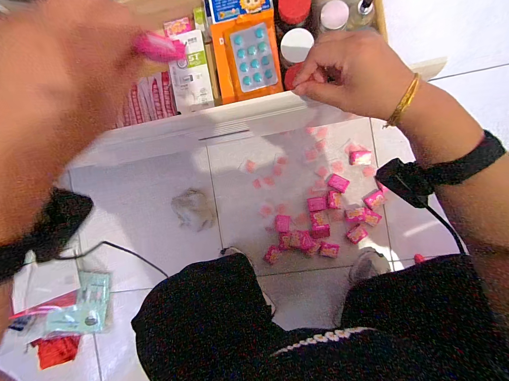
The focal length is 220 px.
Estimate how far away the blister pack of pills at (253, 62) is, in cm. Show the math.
Edges: (246, 28), (260, 89)
Actual span ≈ 9.4 cm
Span in pixels = √((260 - 246)² + (89 - 28)²) = 63 px
Depth = focal length × actual span / span in pixels = 220 × 9.4 / 63 = 32.8 cm
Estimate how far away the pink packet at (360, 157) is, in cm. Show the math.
Edges: (348, 157), (371, 157)
Actual span ≈ 6.6 cm
Span in pixels = 371 - 348 = 23 px
Depth = focal length × actual span / span in pixels = 220 × 6.6 / 23 = 63.1 cm
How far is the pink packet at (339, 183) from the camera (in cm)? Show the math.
Edges: (327, 178), (347, 188)
Actual span ≈ 6.4 cm
Span in pixels = √((347 - 327)² + (188 - 178)²) = 22 px
Depth = focal length × actual span / span in pixels = 220 × 6.4 / 22 = 64.0 cm
